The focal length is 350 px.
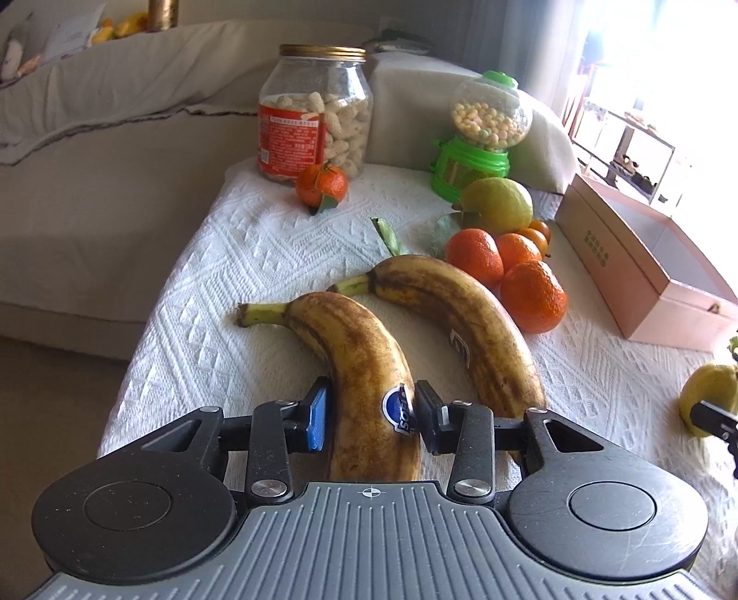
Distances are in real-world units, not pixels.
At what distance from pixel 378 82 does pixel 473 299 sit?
282 millimetres

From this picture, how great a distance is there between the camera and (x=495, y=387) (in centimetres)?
15.9

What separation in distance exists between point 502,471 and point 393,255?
5.85 inches

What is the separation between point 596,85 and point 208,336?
343.6 cm

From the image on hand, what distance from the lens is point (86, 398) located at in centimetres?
58.6

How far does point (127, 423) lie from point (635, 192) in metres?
2.503

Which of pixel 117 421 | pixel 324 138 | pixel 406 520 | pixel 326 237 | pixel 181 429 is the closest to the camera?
pixel 406 520

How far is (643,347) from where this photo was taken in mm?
233

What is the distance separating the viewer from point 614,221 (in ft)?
0.868

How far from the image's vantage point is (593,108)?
1.755 metres

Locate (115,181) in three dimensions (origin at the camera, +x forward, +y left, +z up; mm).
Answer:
(460, 450, 217)

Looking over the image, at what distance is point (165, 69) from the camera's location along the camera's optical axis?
2.277ft

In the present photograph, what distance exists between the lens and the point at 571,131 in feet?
7.265

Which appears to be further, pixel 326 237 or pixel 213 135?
pixel 213 135

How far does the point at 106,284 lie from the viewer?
45.6 cm

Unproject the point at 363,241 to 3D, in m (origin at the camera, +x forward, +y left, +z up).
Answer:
(0.272, 0.005, 0.050)

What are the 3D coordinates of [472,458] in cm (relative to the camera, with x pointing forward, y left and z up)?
(7.1, -2.3, -3.5)

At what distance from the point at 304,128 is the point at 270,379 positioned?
23.1 centimetres

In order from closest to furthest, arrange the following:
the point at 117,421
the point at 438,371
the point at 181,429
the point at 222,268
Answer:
the point at 181,429, the point at 117,421, the point at 438,371, the point at 222,268

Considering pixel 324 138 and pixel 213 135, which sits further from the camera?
pixel 213 135

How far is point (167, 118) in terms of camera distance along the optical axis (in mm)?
690

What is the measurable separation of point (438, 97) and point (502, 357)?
11.96 inches

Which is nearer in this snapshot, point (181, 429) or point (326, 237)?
point (181, 429)
